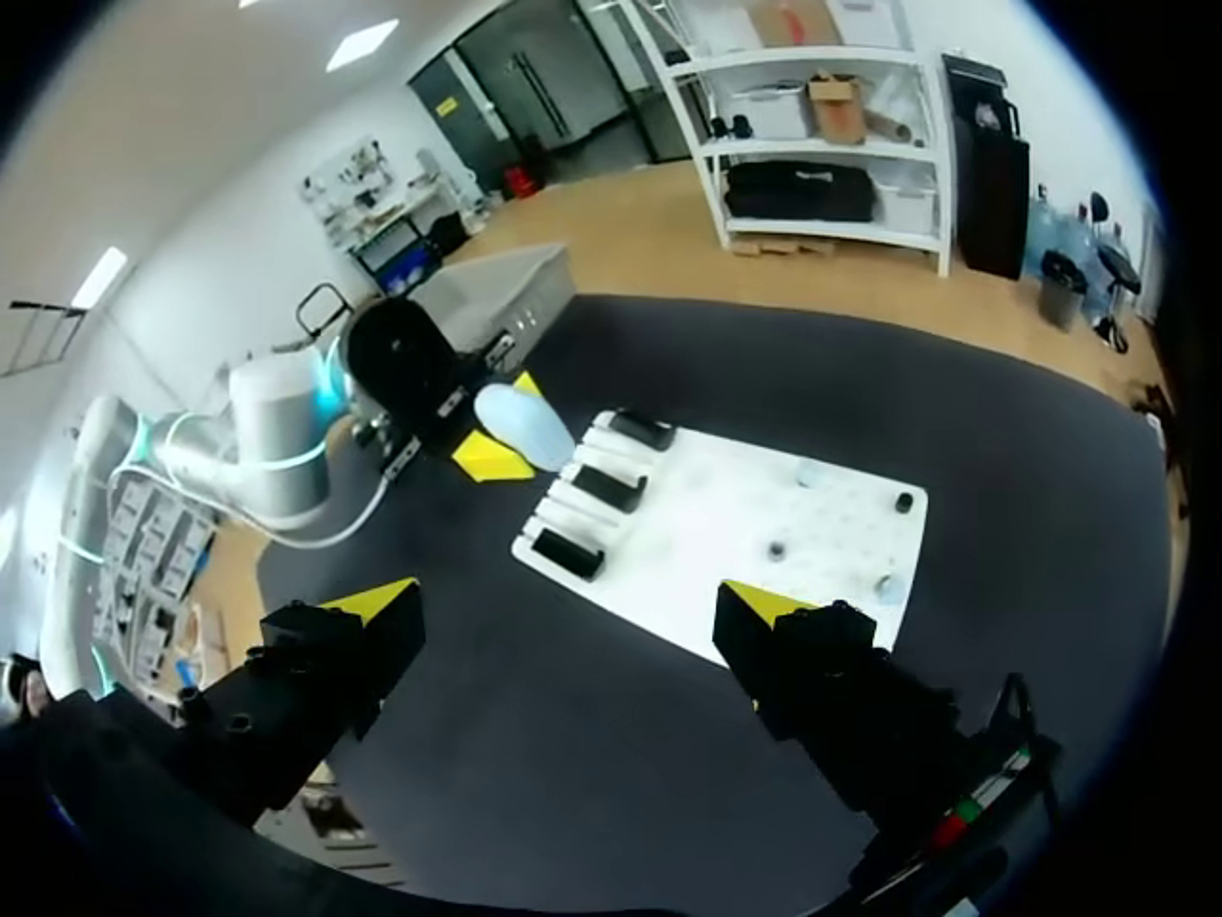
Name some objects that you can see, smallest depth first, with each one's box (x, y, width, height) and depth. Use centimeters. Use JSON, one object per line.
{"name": "white board", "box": [512, 413, 416, 252], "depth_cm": 28.2}
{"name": "black clip", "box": [533, 527, 72, 54], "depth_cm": 28.2}
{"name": "black clip", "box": [571, 466, 76, 48], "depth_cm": 30.5}
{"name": "black clip", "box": [609, 411, 67, 42], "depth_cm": 33.6}
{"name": "white storage box", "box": [411, 245, 164, 124], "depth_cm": 47.2}
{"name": "white metal shelf", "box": [726, 218, 215, 34], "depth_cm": 129.9}
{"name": "black bag", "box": [726, 160, 148, 62], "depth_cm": 145.2}

